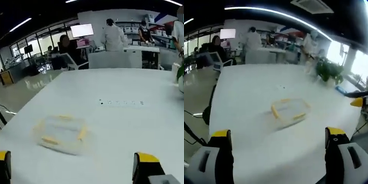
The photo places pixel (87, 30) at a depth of 255 cm.
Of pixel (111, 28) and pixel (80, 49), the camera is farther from pixel (80, 49).
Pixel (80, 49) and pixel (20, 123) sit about 250 cm from each other.
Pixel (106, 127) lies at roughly 40 cm from the camera.
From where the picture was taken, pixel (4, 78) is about 372 cm away.
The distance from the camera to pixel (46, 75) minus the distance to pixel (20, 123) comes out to 334 cm.
